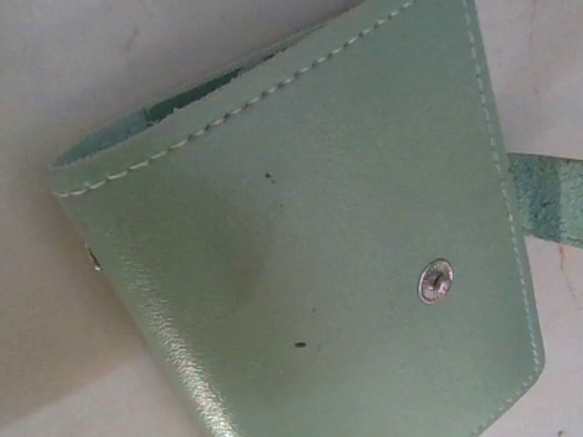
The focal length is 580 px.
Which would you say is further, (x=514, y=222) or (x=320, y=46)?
(x=514, y=222)

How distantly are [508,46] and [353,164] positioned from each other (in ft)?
0.218

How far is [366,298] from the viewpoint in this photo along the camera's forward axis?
0.346ft

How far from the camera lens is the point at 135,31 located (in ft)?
0.304

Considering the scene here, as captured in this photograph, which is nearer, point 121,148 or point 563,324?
point 121,148

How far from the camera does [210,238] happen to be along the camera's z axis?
0.286 ft

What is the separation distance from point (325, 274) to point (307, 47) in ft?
0.122

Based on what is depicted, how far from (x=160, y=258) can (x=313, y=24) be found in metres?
0.054

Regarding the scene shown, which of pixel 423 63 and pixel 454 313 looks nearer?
pixel 423 63

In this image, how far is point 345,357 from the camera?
107mm

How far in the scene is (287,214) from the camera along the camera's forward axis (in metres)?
0.092

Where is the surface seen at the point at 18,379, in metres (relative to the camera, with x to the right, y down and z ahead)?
(-0.048, 0.028, 0.097)

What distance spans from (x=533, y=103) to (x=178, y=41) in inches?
3.76

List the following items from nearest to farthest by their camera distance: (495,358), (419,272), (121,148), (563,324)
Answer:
(121,148) → (419,272) → (495,358) → (563,324)

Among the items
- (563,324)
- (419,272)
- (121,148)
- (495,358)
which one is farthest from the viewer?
(563,324)

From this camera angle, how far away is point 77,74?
0.090m

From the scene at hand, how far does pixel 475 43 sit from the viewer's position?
0.102 metres

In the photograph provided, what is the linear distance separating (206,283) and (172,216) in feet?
0.041

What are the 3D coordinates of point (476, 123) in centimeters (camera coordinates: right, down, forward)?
(3.4, -1.7, 10.8)

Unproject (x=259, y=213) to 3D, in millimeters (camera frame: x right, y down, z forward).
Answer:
(-5, -1, 90)

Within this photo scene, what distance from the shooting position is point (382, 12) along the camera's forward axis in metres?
0.092

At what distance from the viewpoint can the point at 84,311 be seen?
0.100 m
